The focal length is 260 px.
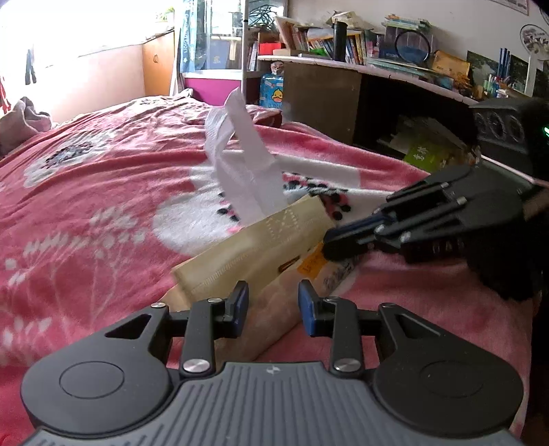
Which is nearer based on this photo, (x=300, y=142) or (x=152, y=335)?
(x=152, y=335)

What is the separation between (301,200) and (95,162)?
0.291 m

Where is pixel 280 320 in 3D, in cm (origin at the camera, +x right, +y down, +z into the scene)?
(0.5, 5.5, 14.6)

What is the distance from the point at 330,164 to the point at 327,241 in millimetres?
138

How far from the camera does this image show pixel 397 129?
0.953 m

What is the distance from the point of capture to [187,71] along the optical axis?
5.840 feet

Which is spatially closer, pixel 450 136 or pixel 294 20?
pixel 450 136

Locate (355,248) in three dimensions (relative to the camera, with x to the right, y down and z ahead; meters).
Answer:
(0.061, 0.015, 0.179)

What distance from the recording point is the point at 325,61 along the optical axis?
0.815 metres

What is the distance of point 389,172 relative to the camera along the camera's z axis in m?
0.294

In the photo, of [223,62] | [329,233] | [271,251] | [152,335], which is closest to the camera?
[152,335]

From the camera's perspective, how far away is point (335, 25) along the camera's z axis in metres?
0.922

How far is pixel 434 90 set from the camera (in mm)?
582

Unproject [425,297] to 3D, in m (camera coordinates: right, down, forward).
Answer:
(0.109, 0.050, 0.154)

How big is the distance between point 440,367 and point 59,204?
1.112ft

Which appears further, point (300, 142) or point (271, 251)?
point (300, 142)

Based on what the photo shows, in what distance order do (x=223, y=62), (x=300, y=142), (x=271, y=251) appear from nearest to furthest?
(x=271, y=251)
(x=300, y=142)
(x=223, y=62)

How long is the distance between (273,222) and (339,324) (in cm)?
11.0

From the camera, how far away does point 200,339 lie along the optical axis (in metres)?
0.073

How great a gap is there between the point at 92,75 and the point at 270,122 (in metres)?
3.285

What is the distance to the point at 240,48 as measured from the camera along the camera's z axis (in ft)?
4.679

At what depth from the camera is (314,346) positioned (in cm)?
13.8

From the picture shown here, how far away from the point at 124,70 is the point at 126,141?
323.1cm
